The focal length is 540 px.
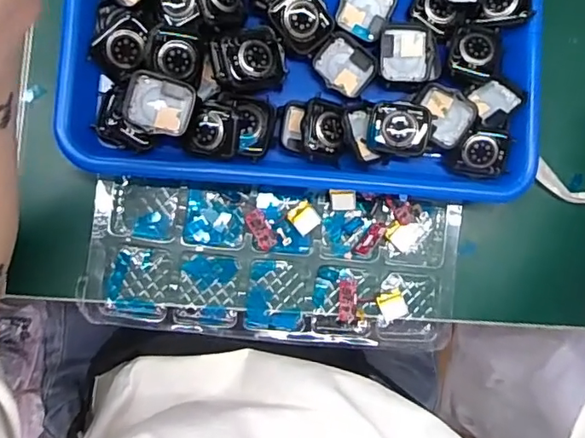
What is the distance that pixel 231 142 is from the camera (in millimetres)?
349

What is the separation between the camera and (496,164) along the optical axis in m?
0.384

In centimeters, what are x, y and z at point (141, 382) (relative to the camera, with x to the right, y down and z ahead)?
(-13.4, 14.5, 47.6)

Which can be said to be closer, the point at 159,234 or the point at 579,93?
the point at 159,234

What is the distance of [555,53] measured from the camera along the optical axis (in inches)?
17.60

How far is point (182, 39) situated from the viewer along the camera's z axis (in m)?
0.348

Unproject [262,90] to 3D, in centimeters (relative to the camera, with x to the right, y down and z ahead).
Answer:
(-2.1, -8.9, 37.4)

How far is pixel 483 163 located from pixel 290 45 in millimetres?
159

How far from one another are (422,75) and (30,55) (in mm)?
278

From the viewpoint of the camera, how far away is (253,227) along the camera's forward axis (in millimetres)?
380

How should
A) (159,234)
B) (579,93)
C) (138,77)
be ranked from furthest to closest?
1. (579,93)
2. (159,234)
3. (138,77)

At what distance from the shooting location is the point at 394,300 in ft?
1.306

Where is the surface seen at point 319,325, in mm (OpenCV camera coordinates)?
(20, 78, 396)

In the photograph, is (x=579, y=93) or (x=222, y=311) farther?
(x=579, y=93)

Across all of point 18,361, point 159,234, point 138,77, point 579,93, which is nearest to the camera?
point 138,77

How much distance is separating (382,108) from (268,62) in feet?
0.279

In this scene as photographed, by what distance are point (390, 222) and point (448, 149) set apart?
6.8 cm

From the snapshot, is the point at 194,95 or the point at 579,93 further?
the point at 579,93

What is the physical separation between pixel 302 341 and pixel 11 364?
0.649 meters

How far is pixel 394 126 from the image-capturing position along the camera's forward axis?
0.371m

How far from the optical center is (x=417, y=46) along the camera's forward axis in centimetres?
38.2

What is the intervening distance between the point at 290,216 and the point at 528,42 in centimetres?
21.2

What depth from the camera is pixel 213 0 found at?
0.348m
